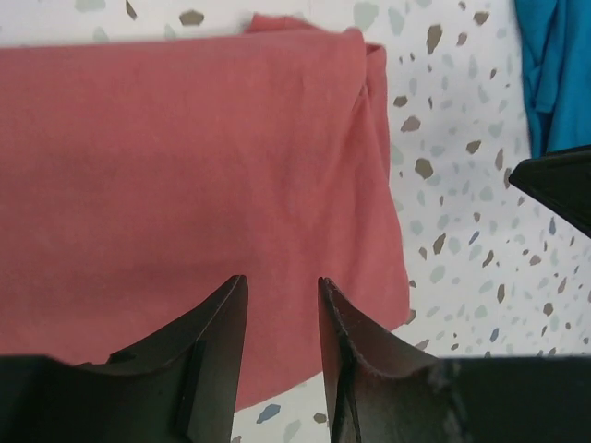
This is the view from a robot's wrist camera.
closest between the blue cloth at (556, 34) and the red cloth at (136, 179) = red cloth
